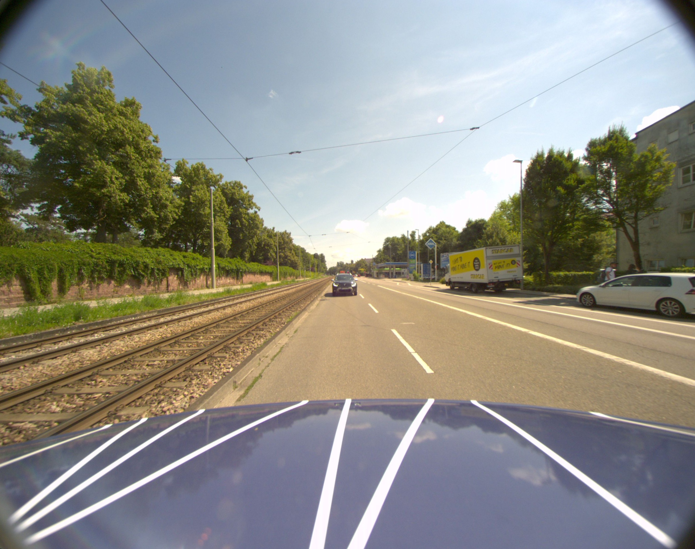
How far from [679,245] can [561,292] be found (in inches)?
278

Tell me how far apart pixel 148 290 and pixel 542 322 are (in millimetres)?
22554

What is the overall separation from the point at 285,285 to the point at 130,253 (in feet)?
66.6

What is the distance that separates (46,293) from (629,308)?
24.9 meters

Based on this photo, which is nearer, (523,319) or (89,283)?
(523,319)

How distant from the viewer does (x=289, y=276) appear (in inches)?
2608

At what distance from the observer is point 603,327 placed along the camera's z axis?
7284 millimetres

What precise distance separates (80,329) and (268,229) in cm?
4499

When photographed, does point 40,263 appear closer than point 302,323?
No

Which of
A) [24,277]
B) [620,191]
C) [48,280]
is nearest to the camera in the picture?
[24,277]

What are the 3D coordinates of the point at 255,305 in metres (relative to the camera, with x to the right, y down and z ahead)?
(-5.26, 1.60, 13.84)

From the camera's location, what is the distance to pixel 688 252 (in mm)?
14617

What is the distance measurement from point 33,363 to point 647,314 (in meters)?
17.3

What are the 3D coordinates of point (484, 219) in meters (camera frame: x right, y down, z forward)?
(24.54, -10.45, 44.20)

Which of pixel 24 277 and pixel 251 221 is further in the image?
pixel 251 221

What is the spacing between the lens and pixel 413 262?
190 ft

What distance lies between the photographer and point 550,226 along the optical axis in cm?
1709

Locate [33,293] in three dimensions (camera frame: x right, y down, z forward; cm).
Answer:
(-1441, 76, 1117)

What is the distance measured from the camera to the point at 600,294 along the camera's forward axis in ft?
32.7

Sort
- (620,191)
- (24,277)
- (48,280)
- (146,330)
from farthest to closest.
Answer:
(620,191) > (48,280) > (24,277) > (146,330)

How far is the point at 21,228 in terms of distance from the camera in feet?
132

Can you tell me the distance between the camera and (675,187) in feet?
50.0

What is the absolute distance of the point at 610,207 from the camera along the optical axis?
13.4 meters
